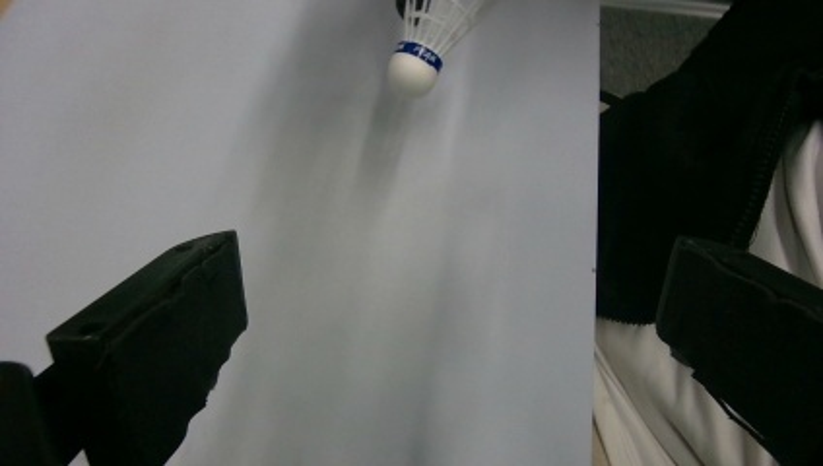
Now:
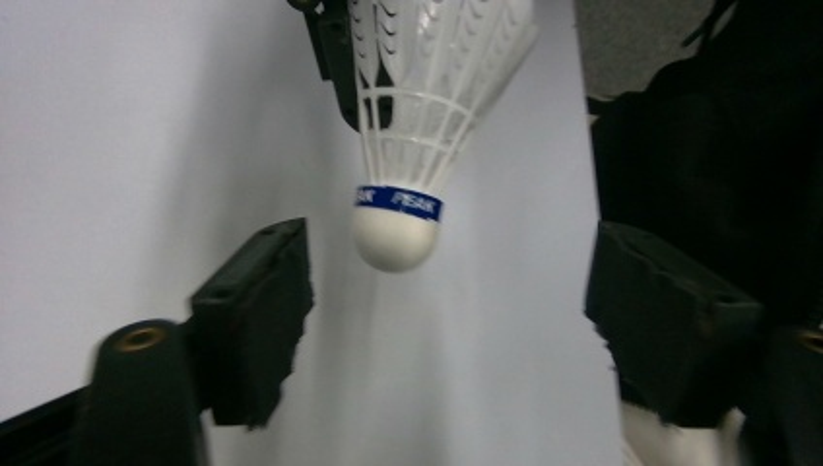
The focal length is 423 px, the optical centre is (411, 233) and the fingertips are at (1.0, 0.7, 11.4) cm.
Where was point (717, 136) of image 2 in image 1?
[695, 104]
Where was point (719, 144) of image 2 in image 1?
[695, 109]
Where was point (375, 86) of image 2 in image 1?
out of view
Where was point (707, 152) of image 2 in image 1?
[685, 115]
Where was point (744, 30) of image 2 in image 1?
[731, 24]
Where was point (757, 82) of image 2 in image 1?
[733, 66]
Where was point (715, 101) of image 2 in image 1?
[697, 80]
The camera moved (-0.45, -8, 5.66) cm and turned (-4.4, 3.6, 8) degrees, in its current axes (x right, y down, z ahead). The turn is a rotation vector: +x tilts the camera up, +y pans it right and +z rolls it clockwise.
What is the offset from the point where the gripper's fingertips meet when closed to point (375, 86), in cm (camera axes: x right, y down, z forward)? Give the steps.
In image 1: out of view, so can't triangulate
Depth ≈ 12.6 cm
Right of the camera = (x - centre x) × depth / focal length = (375 - 411) × 12.6 / 423 = -1.1 cm
Down from the camera = (y - centre y) × depth / focal length = (86 - 233) × 12.6 / 423 = -4.4 cm
From the fingertips = (right, down, depth) - fingertips = (-1.1, -4.4, 12.6) - (1.0, 0.7, 11.4) = (-2.1, -5.1, 1.2) cm
Is that point where the fingertips would close? no
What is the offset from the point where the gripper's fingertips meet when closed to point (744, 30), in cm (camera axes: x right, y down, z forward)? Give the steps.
In image 1: (731, 24)
Lens distortion: small
Without the rotation = (731, 24) rotated by (4.4, -3.6, -8) degrees = (670, -50)
Disparity in y = -50 - 30 = -80 px
Pixels from centre = -50 - 233 = -283 px
Depth = (focal length × move down - pixels from centre × move ahead) / disparity = (423 × (-8) - (-283) × 5.66) / (-80) = (-3384 - (-1601.78)) / (-80) = -1782.22 / (-80) = 22.3 cm
Right of the camera ≈ 17.8 cm
Down from the camera ≈ -10.8 cm
From the fingertips = (right, down, depth) - fingertips = (17.8, -10.8, 22.3) - (1.0, 0.7, 11.4) = (16.8, -11.5, 10.9) cm
Is that point where the fingertips would close? no
